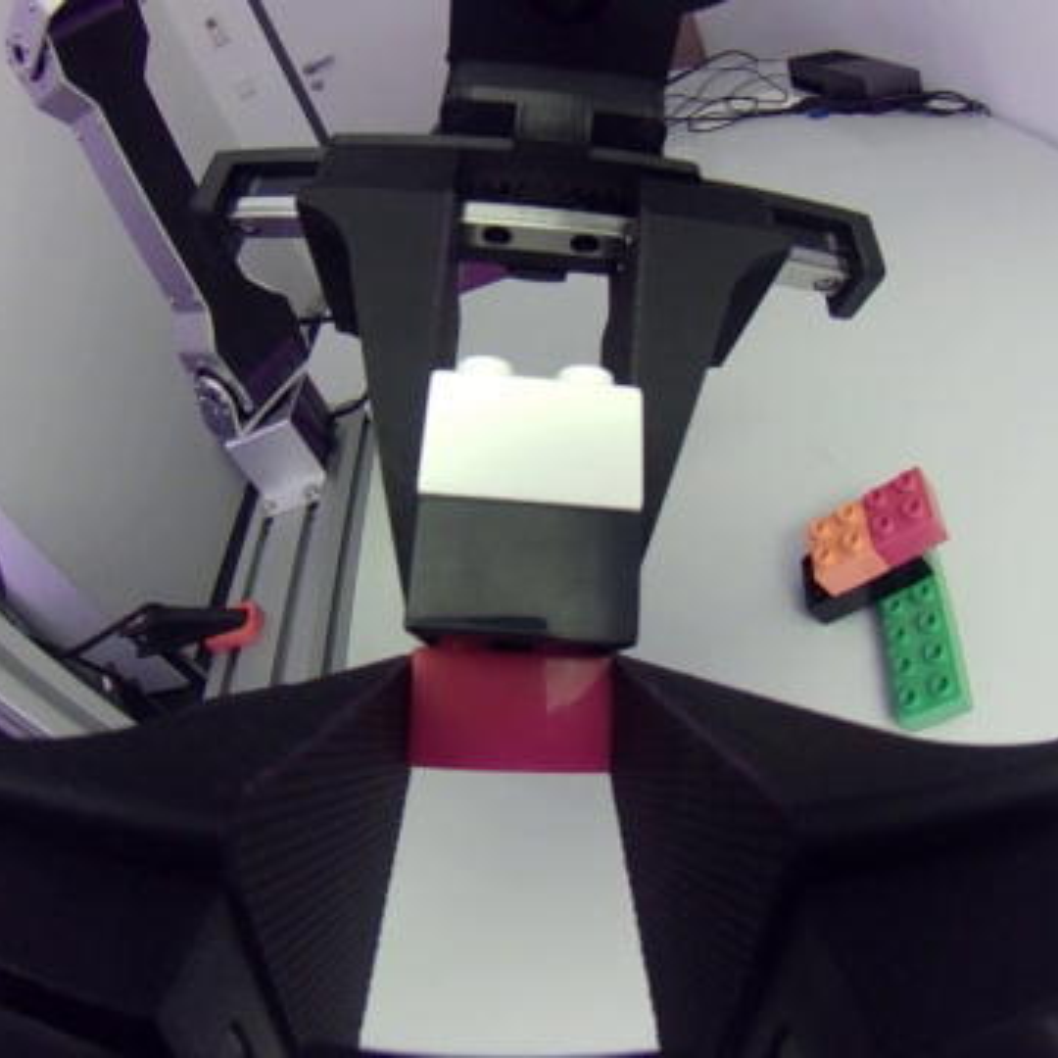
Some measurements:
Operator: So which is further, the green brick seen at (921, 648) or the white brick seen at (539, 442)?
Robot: The green brick
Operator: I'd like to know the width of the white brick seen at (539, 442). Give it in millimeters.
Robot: 18 mm
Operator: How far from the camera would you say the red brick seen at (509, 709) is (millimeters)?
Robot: 100 mm
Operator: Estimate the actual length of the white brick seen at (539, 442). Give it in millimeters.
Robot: 31 mm
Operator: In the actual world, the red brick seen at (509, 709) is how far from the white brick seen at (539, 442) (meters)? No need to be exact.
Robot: 0.04 m
